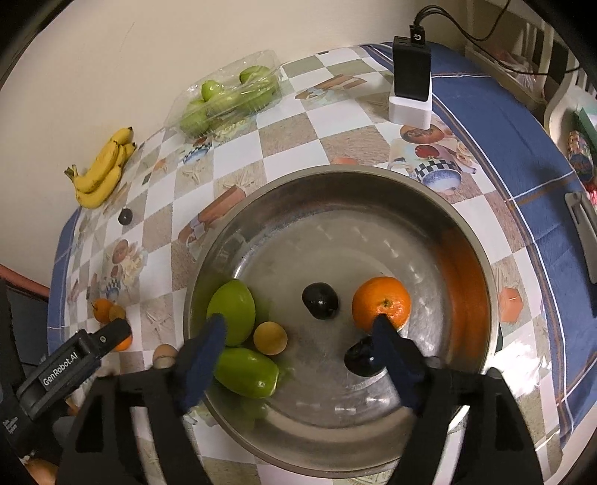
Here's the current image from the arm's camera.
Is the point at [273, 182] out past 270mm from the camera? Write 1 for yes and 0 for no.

0

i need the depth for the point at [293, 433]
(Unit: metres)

0.14m

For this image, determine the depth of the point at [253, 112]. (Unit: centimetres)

28cm

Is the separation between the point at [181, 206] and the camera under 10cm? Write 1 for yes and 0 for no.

0

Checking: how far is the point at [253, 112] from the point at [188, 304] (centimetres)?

27cm

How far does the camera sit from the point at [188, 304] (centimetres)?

17cm

